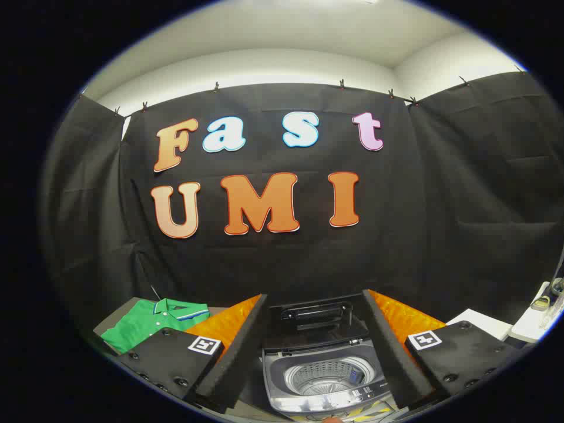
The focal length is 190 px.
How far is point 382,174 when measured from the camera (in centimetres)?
98.8

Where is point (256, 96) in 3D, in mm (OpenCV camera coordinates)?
(-189, -800, 965)

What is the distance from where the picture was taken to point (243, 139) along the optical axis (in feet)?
3.15

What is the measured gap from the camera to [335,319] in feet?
1.51

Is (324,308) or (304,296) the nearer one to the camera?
(324,308)

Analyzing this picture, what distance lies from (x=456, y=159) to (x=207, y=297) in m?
1.83

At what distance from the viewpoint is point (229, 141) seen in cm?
95.5

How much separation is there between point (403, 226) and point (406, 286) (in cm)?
47.1

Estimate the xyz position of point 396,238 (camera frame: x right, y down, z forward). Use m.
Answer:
(0.662, 0.181, 0.973)

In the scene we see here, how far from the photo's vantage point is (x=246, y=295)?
980 millimetres

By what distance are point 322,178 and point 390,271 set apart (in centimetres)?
75.3

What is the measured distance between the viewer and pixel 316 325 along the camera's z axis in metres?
0.46

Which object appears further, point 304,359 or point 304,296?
point 304,296

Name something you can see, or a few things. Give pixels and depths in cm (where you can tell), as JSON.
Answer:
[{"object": "striped collar", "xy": [192, 311], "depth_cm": 41.0}, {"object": "small grey top-loading washing machine", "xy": [321, 375]}]

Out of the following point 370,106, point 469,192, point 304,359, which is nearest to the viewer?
point 304,359

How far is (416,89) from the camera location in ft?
3.26

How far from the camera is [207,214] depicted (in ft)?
3.14

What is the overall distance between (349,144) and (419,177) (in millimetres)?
533
